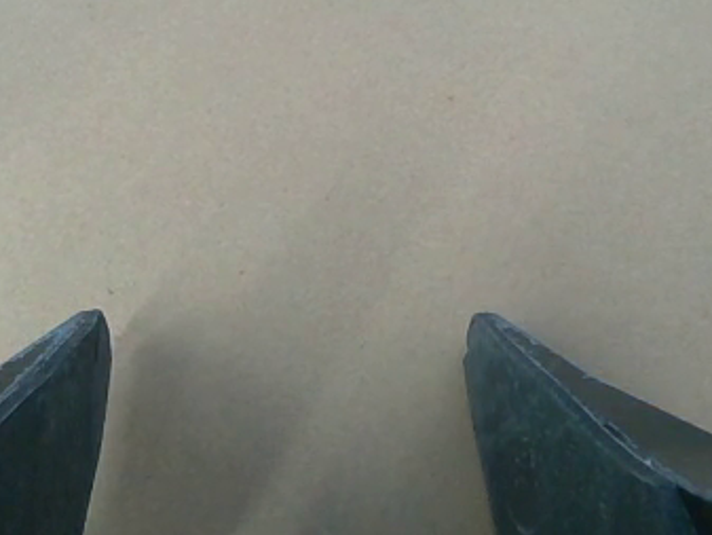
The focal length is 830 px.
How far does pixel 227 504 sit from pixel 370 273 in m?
0.052

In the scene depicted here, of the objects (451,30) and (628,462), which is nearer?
(628,462)

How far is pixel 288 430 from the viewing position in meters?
0.152

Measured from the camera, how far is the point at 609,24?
0.661ft

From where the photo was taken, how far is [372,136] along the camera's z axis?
7.33 inches

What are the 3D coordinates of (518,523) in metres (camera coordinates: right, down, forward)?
(0.023, 0.036, 0.121)

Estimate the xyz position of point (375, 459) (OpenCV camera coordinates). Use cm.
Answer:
(0.3, 3.4, 14.9)

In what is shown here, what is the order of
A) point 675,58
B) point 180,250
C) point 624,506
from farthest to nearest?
point 675,58 → point 180,250 → point 624,506

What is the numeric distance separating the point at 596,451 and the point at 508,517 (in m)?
0.040

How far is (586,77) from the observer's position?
0.193m

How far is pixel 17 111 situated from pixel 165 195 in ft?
0.157

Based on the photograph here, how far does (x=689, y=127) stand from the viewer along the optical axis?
0.183 meters

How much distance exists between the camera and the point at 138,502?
5.79 inches

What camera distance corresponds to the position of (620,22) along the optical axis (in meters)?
0.202

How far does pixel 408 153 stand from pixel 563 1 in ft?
0.203

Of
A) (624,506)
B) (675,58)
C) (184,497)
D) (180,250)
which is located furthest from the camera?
(675,58)

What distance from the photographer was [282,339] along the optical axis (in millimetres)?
160

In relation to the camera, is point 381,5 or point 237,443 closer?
point 237,443

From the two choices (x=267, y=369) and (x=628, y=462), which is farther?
(x=267, y=369)

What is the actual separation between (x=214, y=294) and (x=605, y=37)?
11.2 centimetres

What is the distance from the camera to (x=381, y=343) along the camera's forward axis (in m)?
0.160

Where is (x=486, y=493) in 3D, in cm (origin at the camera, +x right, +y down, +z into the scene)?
(2.2, 3.8, 14.5)

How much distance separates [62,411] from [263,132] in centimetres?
9.0
